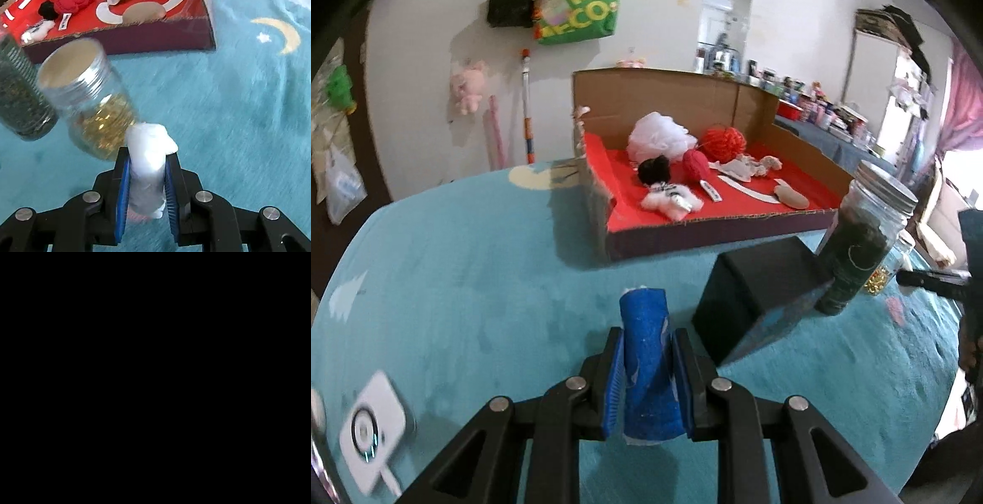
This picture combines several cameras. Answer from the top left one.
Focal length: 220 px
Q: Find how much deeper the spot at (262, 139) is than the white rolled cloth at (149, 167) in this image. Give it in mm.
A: The gap is 32 mm.
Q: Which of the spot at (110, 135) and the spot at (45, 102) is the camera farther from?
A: The spot at (45, 102) is further away.
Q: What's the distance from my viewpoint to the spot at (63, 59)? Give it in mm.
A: Looks like 106 mm.
